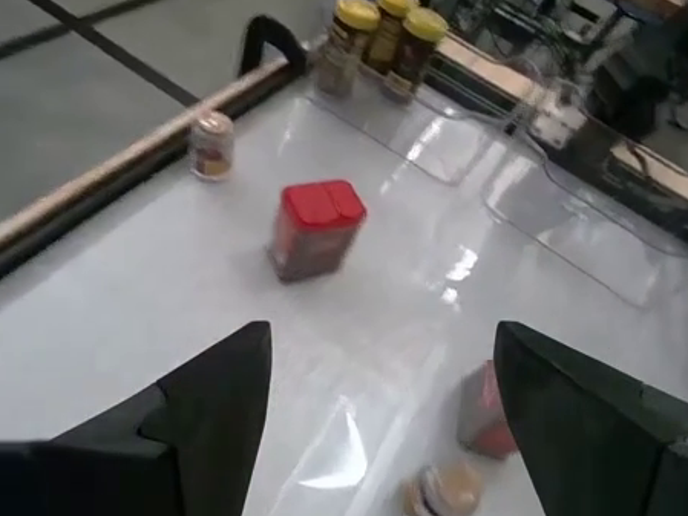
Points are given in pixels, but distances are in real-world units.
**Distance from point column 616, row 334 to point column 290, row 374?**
35.4 centimetres

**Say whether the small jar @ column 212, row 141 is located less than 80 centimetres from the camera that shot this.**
yes

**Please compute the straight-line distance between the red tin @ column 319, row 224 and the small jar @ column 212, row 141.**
14.7 centimetres

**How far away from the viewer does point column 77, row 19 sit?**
196.5 centimetres

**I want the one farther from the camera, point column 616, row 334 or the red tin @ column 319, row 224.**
point column 616, row 334

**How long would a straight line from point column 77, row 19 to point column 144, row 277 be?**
204.0 centimetres

